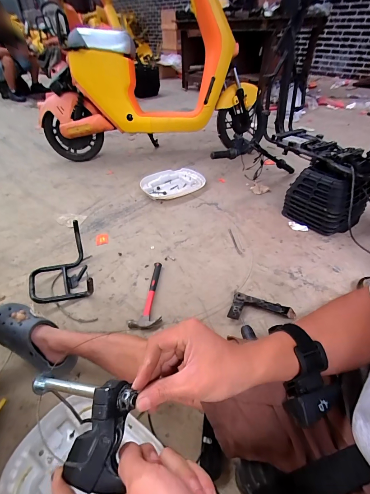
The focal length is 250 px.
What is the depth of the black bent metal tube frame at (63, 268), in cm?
89.6
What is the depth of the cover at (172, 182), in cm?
145.2
